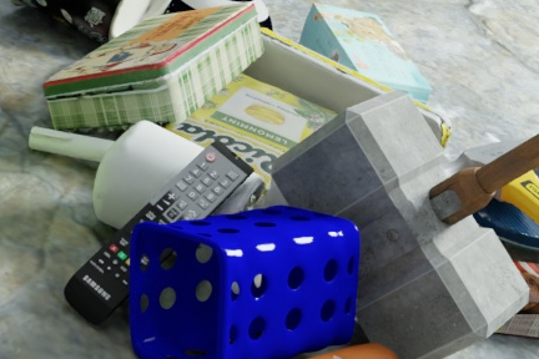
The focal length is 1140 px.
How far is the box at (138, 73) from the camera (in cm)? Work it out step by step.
Edge pixels: (45, 98), (263, 44)
Real size ≈ 18.3 cm
Apparent size = √((263 − 45)² + (98 − 44)²) = 225 px
Distance = focal length × real size ÷ apparent size = 1140 × 18.3 ÷ 225 = 92.7 cm
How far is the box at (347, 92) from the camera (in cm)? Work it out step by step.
Edge pixels: (261, 55), (448, 138)
Real size ≈ 17.9 cm
Apparent size = √((448 − 261)² + (138 − 55)²) = 205 px
Distance = focal length × real size ÷ apparent size = 1140 × 17.9 ÷ 205 = 99.5 cm
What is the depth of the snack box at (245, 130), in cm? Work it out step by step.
Edge pixels: (172, 129), (335, 113)
Real size ≈ 13.1 cm
Apparent size = √((335 − 172)² + (129 − 113)²) = 164 px
Distance = focal length × real size ÷ apparent size = 1140 × 13.1 ÷ 164 = 91.1 cm
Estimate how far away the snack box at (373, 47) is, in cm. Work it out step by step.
Edge pixels: (303, 25), (431, 89)
Real size ≈ 13.9 cm
Apparent size = √((431 − 303)² + (89 − 25)²) = 143 px
Distance = focal length × real size ÷ apparent size = 1140 × 13.9 ÷ 143 = 110.8 cm
